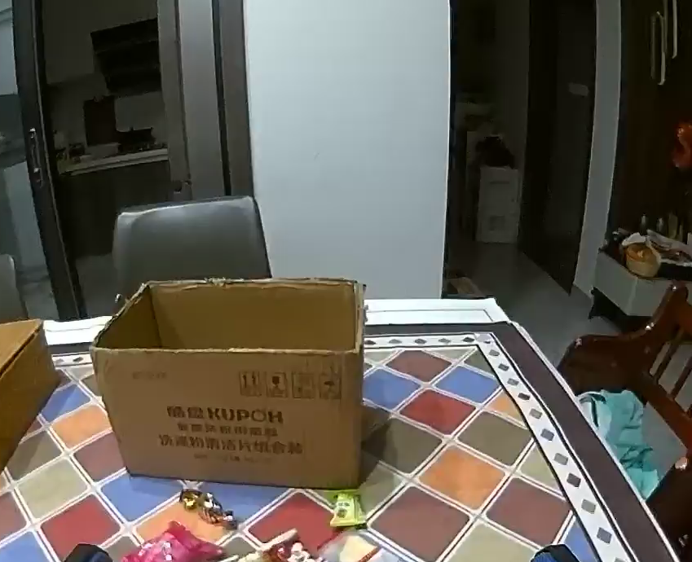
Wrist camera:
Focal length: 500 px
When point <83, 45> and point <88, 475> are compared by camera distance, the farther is point <83, 45>.
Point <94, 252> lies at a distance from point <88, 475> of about 3.5 m.
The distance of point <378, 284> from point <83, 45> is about 3.1 m.
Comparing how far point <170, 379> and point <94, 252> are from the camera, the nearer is point <170, 379>.
